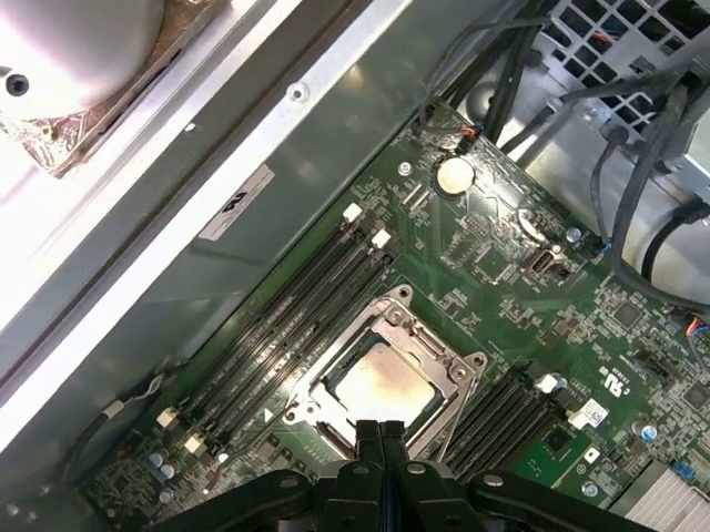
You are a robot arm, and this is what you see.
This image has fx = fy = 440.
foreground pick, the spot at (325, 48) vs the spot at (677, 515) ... The spot at (325, 48)
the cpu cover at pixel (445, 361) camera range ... 0.241 meters
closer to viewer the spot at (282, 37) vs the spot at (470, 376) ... The spot at (282, 37)
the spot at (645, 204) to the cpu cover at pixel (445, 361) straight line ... 0.151 meters
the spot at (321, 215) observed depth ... 0.248 meters
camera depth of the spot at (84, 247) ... 0.100 meters
